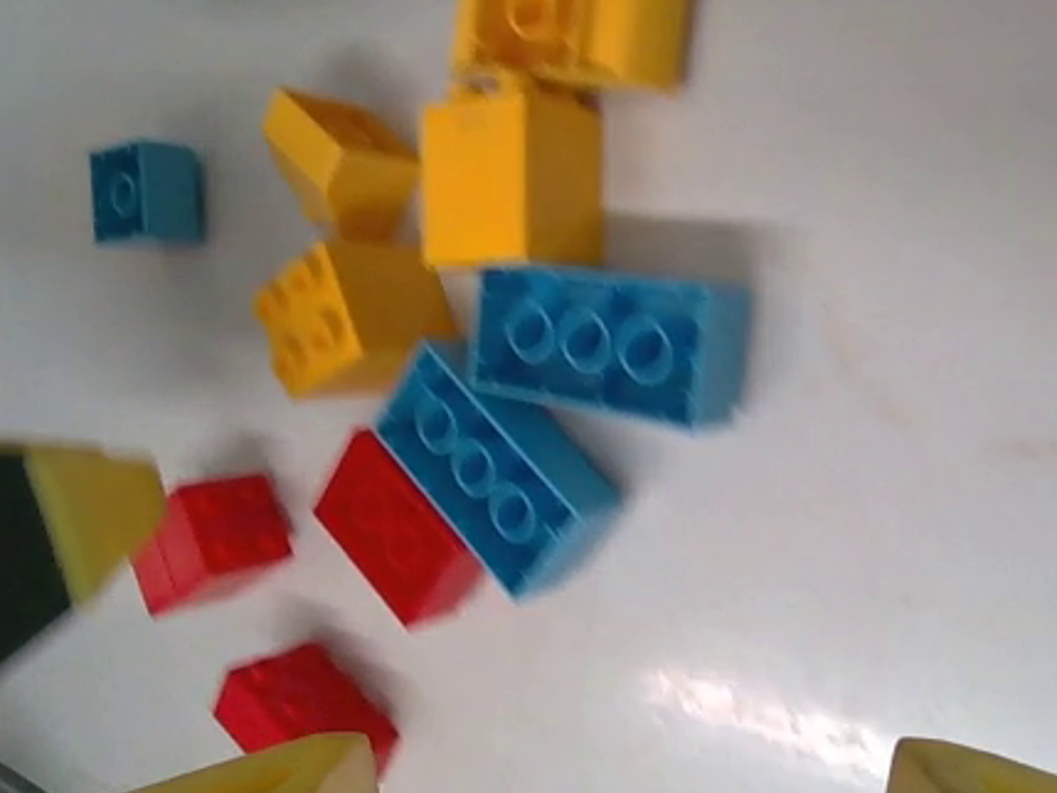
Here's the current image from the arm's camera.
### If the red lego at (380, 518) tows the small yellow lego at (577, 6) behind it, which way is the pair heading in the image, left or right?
Left

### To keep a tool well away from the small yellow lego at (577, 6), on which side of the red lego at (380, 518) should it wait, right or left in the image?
Left

